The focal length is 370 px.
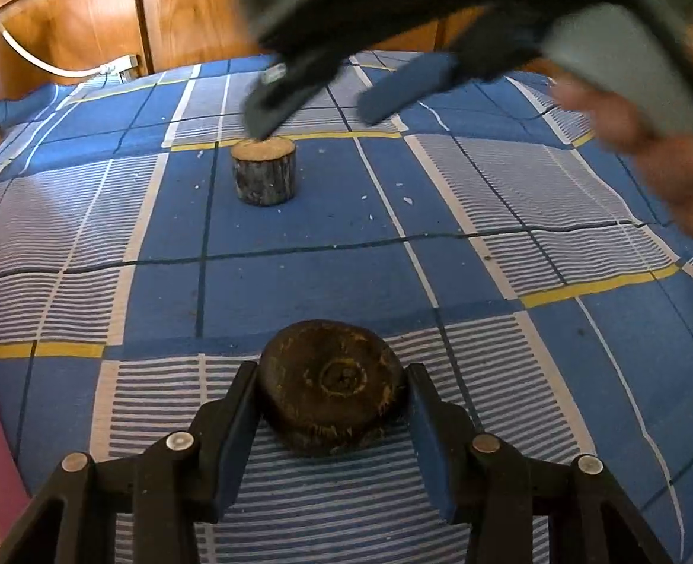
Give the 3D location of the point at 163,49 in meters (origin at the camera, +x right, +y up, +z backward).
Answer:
(-0.225, 0.289, -0.343)

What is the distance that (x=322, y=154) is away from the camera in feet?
0.735

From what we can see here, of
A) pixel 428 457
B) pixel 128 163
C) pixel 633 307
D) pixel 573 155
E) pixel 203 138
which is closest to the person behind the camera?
pixel 428 457

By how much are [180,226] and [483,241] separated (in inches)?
6.15

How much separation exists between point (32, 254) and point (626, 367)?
30.9 cm

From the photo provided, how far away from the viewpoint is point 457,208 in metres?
0.198

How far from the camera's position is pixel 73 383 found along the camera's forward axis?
0.106 metres

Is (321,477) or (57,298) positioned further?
(57,298)

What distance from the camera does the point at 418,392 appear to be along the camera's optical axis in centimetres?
9.8

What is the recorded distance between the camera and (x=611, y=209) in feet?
0.719

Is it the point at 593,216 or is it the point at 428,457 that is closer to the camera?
the point at 428,457

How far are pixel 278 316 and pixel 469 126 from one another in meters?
0.236

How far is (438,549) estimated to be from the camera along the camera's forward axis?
86 mm

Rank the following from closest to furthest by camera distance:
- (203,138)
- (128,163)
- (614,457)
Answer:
1. (614,457)
2. (128,163)
3. (203,138)

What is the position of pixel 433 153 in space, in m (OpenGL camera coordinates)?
(0.060, 0.088, -0.235)

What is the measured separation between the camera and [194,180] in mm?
198

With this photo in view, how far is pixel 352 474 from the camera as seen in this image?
102 mm

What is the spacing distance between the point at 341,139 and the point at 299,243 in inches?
4.18

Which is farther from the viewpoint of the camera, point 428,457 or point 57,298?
point 57,298

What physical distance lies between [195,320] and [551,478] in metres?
0.131

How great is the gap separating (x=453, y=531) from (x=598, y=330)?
0.117 metres

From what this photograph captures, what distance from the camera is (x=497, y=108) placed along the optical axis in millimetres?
312

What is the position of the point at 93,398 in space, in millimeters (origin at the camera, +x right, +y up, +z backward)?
(-92, -43, -105)
